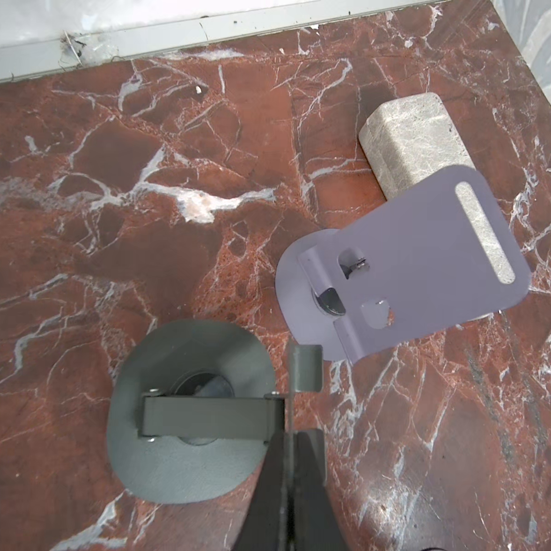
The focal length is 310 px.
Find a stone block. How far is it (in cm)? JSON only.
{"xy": [413, 137], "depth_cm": 22.4}
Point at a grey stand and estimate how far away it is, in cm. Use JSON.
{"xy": [159, 457], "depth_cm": 14.5}
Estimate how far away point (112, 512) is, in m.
0.147
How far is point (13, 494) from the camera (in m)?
0.136
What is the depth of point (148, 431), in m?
0.135
